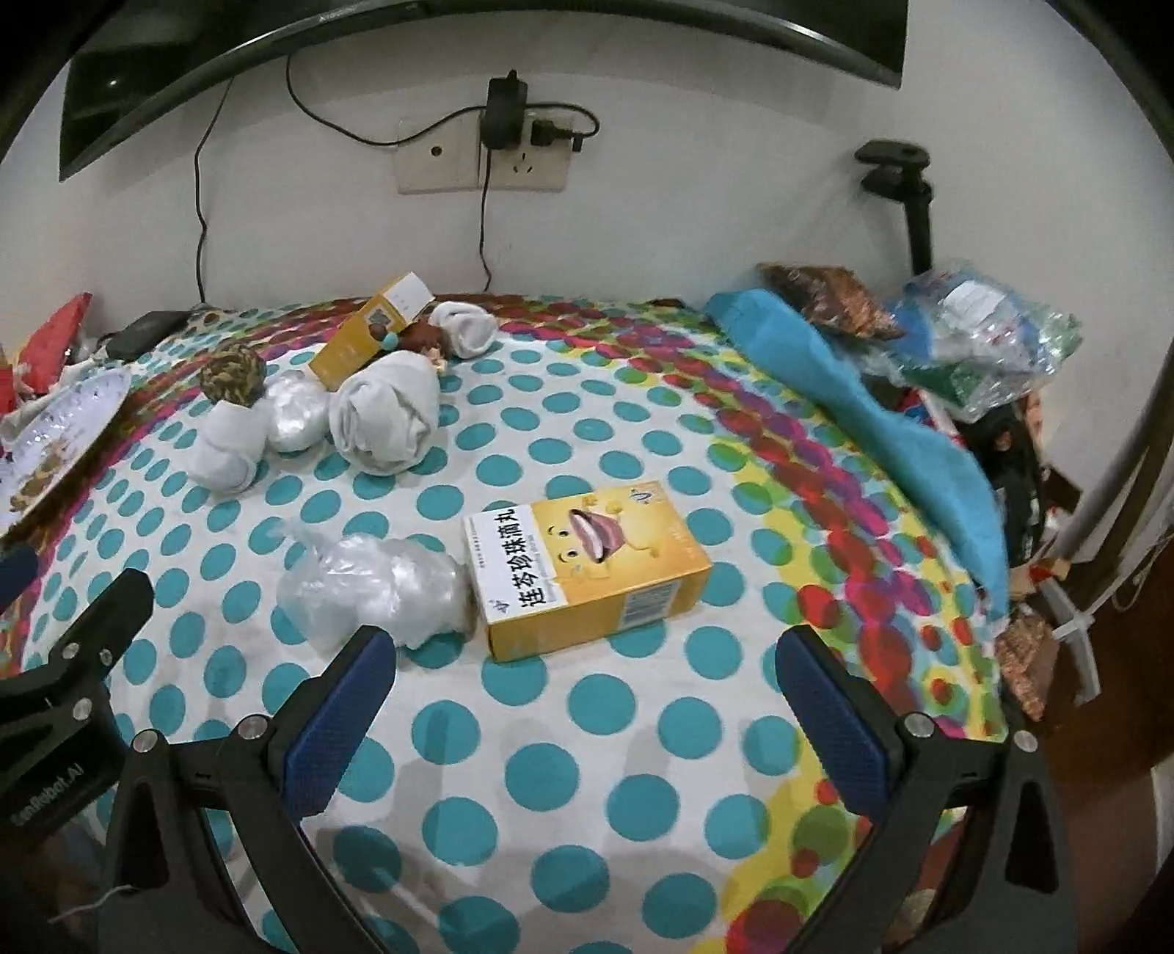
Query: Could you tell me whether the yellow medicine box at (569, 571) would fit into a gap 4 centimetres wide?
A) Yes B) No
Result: B)
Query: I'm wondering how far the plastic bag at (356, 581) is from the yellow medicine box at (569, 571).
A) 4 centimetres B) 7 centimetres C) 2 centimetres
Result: B)
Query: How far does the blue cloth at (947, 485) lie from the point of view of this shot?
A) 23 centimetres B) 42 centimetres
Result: A)
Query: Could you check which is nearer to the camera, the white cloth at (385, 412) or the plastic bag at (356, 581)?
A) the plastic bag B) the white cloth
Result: A)
